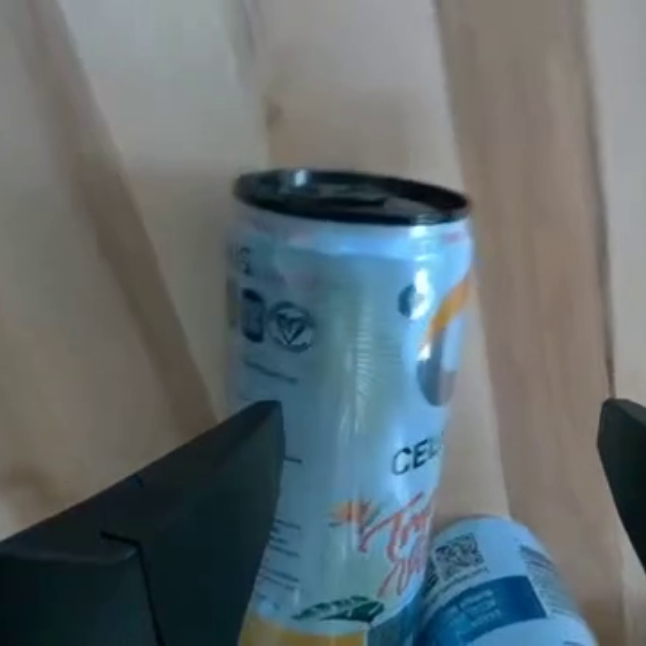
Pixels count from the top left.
**Question:** Is the pointing axis of your fingers within 0.01 meters of the silvery-white can at <347, 375>? Return a boolean.
**Answer:** false

**Question:** How far must I push the gripper forward so the fingertips line up with the silvery-white can at <347, 375> (metres)?
**Answer:** about 0.012 meters

